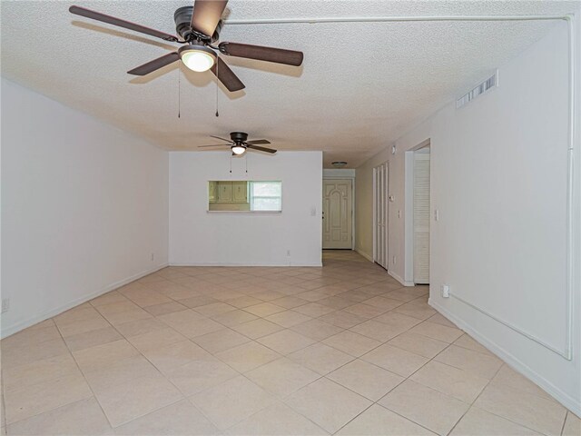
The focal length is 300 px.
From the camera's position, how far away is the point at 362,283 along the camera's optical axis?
493 cm

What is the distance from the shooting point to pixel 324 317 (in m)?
3.35

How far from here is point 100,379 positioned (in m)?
2.11

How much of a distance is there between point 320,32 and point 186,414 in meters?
2.53

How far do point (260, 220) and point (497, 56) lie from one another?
15.9 ft

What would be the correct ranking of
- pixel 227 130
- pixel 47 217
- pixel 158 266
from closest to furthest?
1. pixel 47 217
2. pixel 227 130
3. pixel 158 266

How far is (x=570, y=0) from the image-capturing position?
1.73m

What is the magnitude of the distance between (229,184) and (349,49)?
6189 mm

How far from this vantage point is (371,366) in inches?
90.3

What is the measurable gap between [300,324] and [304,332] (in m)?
0.21

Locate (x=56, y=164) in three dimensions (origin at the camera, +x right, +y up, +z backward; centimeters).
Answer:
(-265, 60, -341)

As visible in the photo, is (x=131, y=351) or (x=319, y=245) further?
(x=319, y=245)

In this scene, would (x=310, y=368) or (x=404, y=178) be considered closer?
(x=310, y=368)

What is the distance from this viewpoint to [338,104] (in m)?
3.44

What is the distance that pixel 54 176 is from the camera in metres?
3.38

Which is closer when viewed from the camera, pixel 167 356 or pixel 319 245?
pixel 167 356

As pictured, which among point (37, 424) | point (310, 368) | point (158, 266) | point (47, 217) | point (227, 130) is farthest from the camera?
point (158, 266)

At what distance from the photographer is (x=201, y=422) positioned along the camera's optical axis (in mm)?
1678

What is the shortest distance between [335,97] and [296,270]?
3.65 meters

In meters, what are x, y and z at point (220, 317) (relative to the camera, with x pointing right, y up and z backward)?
(-0.78, -1.11, -3.35)

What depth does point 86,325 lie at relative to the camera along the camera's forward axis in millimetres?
3102

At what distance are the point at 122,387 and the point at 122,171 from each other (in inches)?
141

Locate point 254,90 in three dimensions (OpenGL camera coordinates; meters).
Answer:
(-0.37, 1.30, -3.06)
